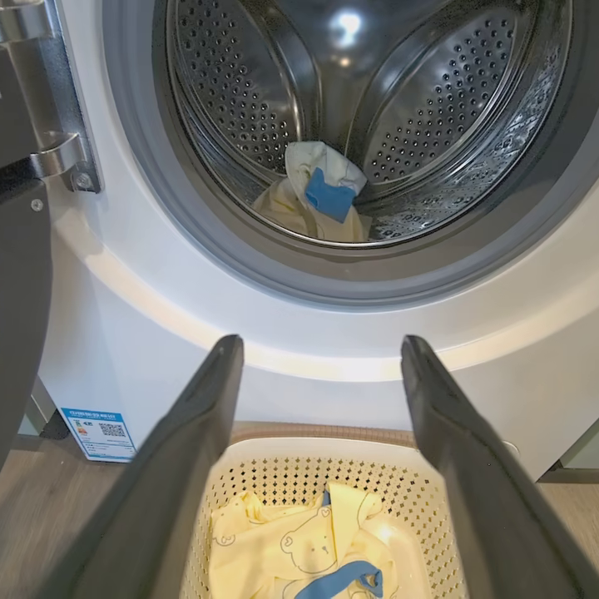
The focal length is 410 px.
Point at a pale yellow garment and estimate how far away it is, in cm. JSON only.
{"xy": [279, 546], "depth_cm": 44.3}
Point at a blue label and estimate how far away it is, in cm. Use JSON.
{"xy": [97, 427], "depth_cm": 45.8}
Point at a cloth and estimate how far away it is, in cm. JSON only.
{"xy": [304, 202], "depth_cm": 52.2}
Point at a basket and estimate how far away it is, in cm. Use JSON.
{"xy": [282, 468], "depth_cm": 46.7}
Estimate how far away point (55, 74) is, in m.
0.24
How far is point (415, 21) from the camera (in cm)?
55.2
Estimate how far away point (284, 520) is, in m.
0.46
